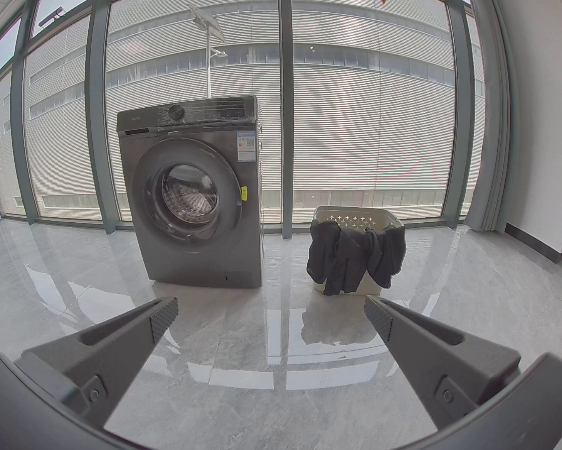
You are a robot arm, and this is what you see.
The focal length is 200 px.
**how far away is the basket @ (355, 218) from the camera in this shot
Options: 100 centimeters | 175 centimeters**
100 centimeters

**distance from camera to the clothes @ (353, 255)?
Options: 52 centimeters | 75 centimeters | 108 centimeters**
75 centimeters

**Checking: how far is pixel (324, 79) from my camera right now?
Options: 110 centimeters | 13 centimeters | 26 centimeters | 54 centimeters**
110 centimeters

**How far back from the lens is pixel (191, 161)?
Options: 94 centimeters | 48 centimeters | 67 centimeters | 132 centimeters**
67 centimeters

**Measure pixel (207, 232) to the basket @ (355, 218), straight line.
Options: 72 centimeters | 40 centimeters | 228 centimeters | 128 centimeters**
72 centimeters

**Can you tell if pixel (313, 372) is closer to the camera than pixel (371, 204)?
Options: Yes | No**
Yes

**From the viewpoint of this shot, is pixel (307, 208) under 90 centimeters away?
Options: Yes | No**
No

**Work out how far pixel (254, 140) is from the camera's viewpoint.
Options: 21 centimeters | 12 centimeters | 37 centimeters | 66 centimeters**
66 centimeters

